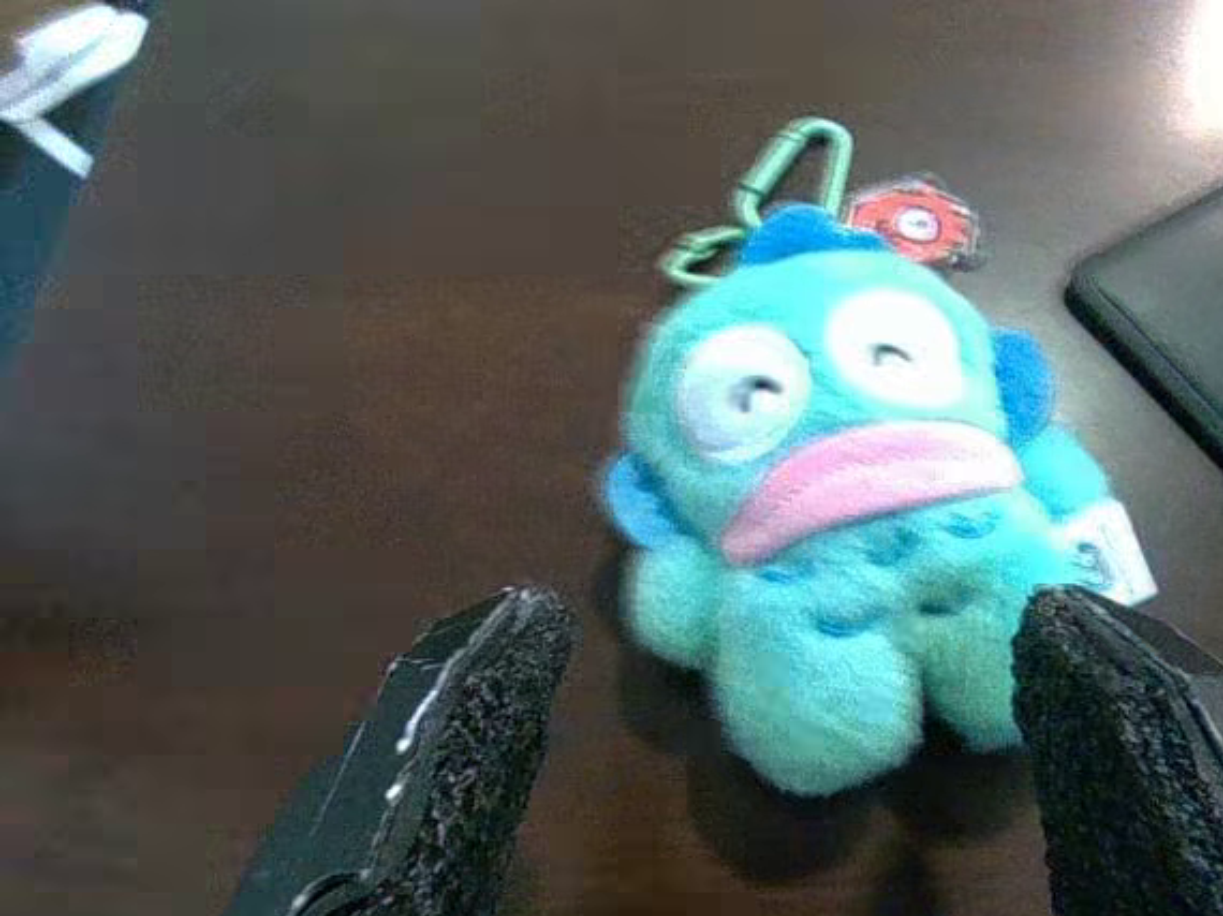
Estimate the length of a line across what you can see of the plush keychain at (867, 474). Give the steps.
Physical size ≈ 7.7 cm
Edge pixels: (678, 664), (1012, 330)
Size in pixels = sqrt((1012 - 678)^2 + (664 - 330)^2) = 472 px
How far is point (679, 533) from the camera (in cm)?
14.0
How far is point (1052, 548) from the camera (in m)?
0.125
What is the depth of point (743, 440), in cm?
13.2
